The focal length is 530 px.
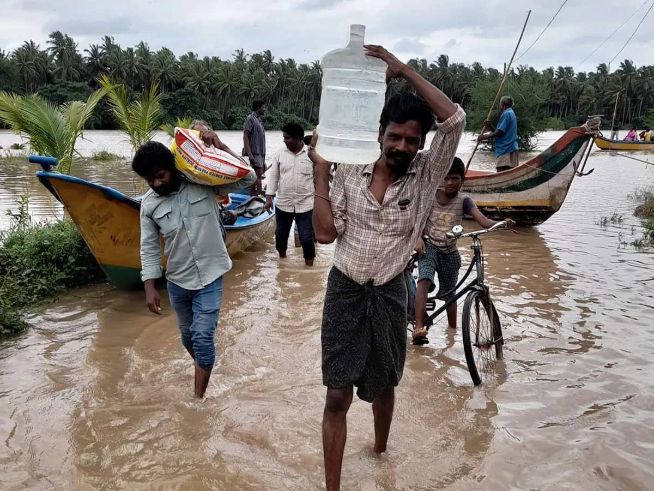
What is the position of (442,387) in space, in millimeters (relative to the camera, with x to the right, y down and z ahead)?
(835, 1019, 3811)

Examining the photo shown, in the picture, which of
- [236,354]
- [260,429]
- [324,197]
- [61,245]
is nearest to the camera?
[324,197]

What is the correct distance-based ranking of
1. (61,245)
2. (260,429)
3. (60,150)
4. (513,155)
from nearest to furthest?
(260,429)
(61,245)
(60,150)
(513,155)

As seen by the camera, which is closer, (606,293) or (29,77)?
(606,293)

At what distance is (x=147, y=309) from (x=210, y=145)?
2468 mm

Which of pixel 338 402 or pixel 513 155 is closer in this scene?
pixel 338 402

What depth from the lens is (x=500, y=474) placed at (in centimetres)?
282

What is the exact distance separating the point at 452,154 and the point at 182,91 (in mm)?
47808

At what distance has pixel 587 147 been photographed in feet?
28.4

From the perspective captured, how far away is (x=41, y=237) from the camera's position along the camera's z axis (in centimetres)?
574

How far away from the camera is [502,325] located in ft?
16.3

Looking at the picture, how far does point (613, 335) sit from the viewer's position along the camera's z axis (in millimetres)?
4691

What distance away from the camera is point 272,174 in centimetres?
687

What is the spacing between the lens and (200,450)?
9.86 ft

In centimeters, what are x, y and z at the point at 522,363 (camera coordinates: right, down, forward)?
(155, 93, 420)

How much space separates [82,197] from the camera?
502 cm

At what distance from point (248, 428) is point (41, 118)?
5265mm

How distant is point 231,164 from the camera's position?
10.5 ft

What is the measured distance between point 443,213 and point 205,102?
174ft

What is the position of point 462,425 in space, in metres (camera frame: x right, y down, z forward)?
(0.85, 1.12, 3.31)

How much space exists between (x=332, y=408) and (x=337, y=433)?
115 millimetres

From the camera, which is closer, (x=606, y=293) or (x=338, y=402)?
(x=338, y=402)

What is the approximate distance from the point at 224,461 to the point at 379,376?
1107mm
